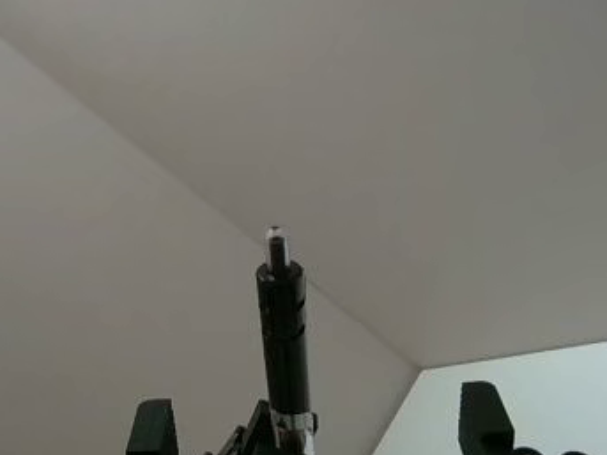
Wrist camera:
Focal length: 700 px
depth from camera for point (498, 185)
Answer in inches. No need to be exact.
21 inches
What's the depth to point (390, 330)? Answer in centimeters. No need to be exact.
86 centimeters
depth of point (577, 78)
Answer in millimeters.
412 millimeters
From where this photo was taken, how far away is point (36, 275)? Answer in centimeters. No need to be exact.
76 centimeters
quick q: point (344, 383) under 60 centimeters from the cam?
no
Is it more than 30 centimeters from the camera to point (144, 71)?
yes
